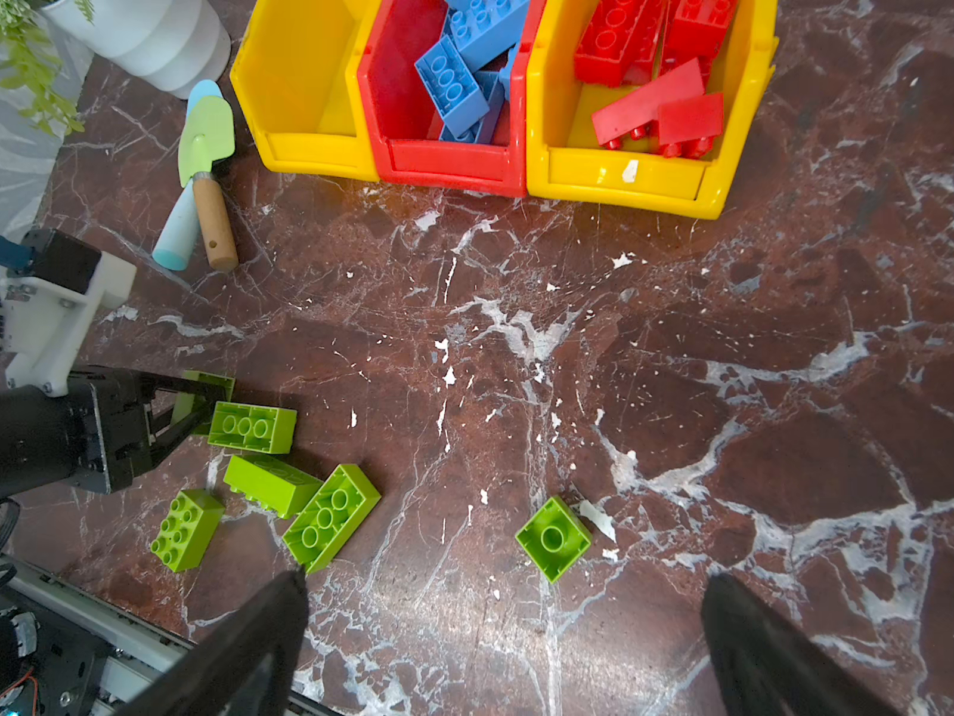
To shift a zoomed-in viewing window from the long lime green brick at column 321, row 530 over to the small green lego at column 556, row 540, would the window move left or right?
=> Right
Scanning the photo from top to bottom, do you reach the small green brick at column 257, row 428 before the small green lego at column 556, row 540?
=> Yes
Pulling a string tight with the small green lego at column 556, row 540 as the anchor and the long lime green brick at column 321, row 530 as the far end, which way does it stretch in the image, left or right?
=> Left
